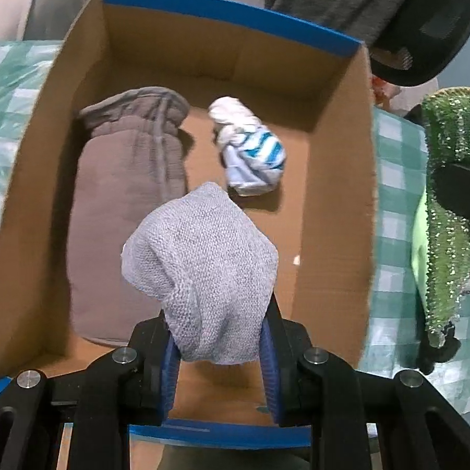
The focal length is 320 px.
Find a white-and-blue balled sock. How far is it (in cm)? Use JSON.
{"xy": [251, 160], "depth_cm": 25.9}
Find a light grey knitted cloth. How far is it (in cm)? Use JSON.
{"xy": [201, 267], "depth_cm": 9.1}
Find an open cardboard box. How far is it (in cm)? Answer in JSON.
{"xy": [368, 194], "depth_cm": 19.9}
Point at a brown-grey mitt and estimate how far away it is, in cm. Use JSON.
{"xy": [128, 200], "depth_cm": 22.9}
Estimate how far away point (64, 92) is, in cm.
21.1
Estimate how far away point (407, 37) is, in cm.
44.7
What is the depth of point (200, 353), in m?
0.090
